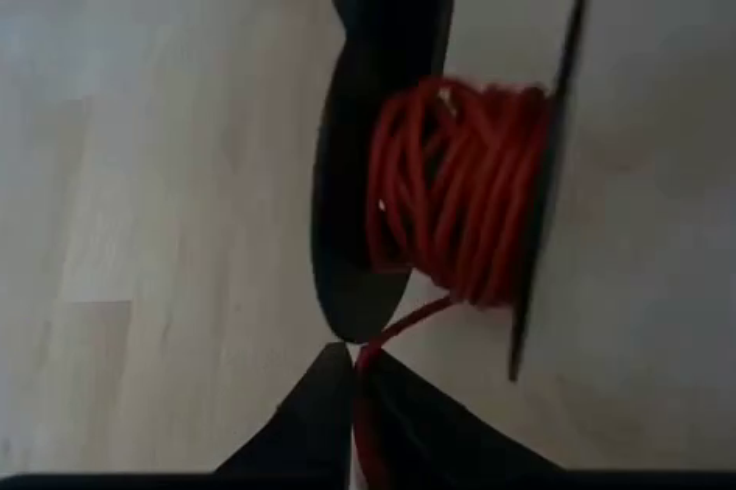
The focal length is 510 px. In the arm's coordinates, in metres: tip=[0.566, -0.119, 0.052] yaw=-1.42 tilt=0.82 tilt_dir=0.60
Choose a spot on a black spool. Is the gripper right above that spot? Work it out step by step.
Black spool: at (357, 185)
Where the gripper would land: (402, 395)
Offset right in the image: about 0.011 m, ignoring height (the point only appears left of the landing spot because of the viewpoint)
Offset up in the image: about 0.030 m
Image right, in the arm's axes = (cos(yaw), sin(yaw)) = (cos(-1.42), sin(-1.42)) = (0.150, -0.989)
Image up, in the arm's axes = (-sin(yaw), cos(yaw)) = (0.989, 0.150)
Move = offset right * image right + offset up * image up = 0.011 * (0.150, -0.989) + 0.030 * (0.989, 0.150) = (0.031, -0.006) m
Goal = tip + move = (0.566, -0.119) + (0.031, -0.006) = (0.597, -0.125) m
Distance to move = sqrt(0.031^2 + (-0.006)^2) = 0.032 m
Lined up (within 0.02 m)? 0.032 >= 0.02, so no
